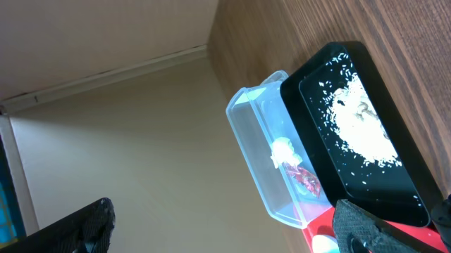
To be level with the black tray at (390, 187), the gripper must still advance 20.9 cm.
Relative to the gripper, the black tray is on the right.
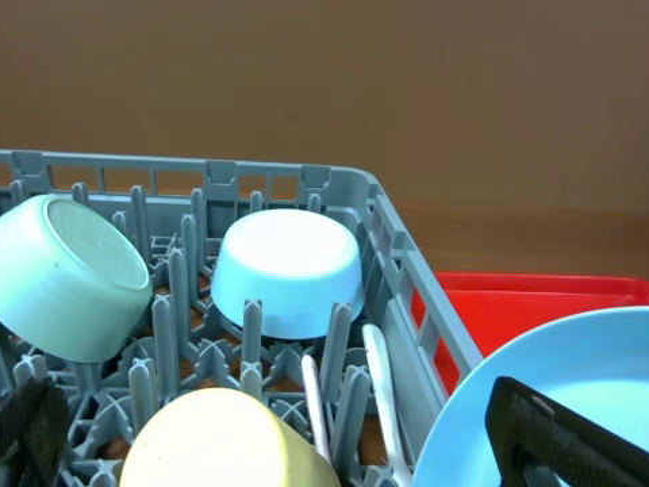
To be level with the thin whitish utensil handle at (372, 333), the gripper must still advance 18.1 cm.
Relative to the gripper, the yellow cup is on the left.
